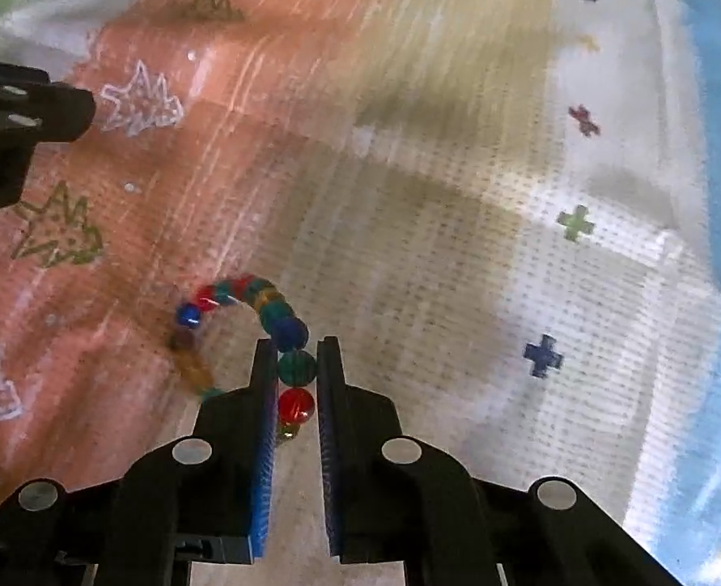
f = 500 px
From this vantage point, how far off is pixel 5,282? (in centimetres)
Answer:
Approx. 15.4 cm
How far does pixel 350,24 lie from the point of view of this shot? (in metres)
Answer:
Approx. 0.211 m
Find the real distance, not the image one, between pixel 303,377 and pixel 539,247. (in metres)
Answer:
Approx. 0.117 m
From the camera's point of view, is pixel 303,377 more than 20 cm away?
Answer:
No
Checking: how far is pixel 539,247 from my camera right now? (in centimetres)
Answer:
Approx. 18.7 cm
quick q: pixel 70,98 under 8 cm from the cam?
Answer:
No
